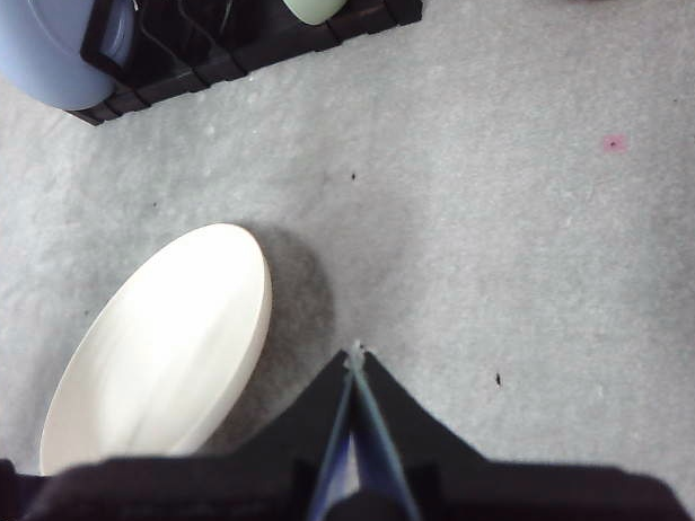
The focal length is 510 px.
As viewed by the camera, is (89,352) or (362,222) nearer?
(362,222)

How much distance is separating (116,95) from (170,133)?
0.268 feet

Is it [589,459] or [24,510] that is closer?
[589,459]

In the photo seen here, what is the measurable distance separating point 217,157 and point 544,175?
27.8 cm

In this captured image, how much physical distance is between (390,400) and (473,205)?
213mm

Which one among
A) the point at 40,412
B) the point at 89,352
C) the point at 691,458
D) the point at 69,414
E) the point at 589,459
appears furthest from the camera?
the point at 40,412

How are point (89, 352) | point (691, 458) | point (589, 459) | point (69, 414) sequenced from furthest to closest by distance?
point (89, 352) > point (69, 414) > point (589, 459) > point (691, 458)

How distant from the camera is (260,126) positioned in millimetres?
420

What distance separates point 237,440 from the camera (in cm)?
34.3

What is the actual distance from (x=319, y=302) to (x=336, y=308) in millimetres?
15

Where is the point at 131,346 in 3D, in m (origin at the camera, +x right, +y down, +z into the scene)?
(-0.180, 0.072, 0.429)

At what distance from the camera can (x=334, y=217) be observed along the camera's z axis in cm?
35.0

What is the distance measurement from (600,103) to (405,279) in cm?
14.2

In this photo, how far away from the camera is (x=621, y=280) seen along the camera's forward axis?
0.24m

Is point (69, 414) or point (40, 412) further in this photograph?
point (40, 412)

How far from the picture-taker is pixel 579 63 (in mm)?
281

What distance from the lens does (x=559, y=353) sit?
9.73 inches

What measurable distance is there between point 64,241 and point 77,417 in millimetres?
221

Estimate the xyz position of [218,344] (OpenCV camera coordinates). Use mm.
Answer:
(-95, 62, 378)

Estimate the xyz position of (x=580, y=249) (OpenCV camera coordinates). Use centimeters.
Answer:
(11.8, -0.5, 25.5)

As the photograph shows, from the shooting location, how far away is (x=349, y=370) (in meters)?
0.11

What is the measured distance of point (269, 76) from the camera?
0.43 m

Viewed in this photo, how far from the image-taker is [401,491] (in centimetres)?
7.6
